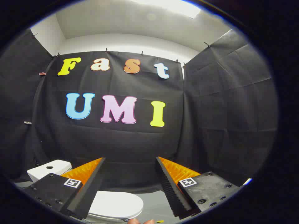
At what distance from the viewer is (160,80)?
46.46 inches

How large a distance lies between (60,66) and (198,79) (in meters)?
1.79

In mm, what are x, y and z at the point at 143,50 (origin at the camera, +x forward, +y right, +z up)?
(1256, -49, 1063)

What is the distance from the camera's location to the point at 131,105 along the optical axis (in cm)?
101.6

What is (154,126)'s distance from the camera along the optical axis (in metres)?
1.05

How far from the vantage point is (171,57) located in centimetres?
138.7

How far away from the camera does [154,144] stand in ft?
3.35

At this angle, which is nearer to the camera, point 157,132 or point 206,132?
point 206,132

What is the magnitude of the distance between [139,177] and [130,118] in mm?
828

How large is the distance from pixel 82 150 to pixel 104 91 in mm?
756

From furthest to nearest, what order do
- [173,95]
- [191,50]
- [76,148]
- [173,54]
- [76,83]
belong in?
[191,50] → [173,54] → [173,95] → [76,83] → [76,148]

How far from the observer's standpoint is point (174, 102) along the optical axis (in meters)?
1.17

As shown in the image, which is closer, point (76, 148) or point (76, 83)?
point (76, 148)

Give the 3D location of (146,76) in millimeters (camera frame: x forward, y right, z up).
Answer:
(1132, -26, 478)

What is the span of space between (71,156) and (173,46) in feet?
8.77

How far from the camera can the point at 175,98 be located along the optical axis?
118.1cm

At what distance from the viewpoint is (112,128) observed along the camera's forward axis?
91.2cm
